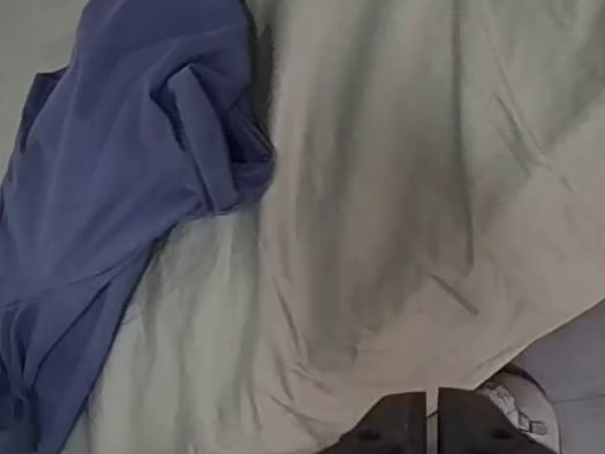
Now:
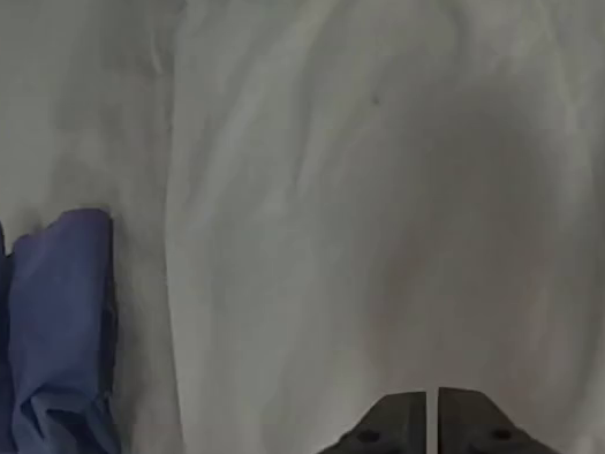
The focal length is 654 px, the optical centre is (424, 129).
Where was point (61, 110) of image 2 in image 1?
out of view
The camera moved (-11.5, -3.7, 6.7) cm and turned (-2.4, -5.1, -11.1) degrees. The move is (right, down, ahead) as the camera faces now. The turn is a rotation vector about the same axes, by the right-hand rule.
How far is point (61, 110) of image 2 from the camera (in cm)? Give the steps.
In image 1: out of view, so can't triangulate
Depth ≈ 44.8 cm
